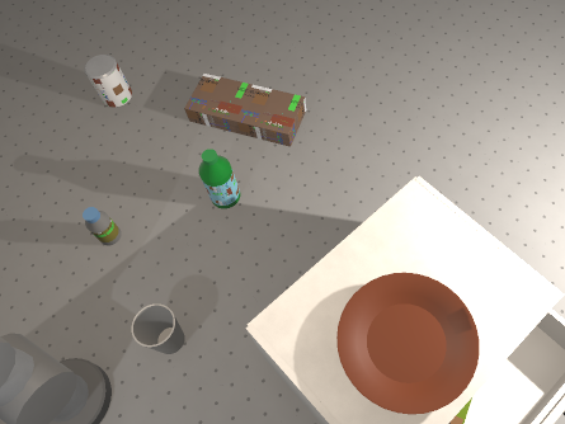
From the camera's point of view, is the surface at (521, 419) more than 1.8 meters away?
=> No
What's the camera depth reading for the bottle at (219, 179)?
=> 1.070 meters
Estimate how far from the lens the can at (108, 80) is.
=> 1.254 meters
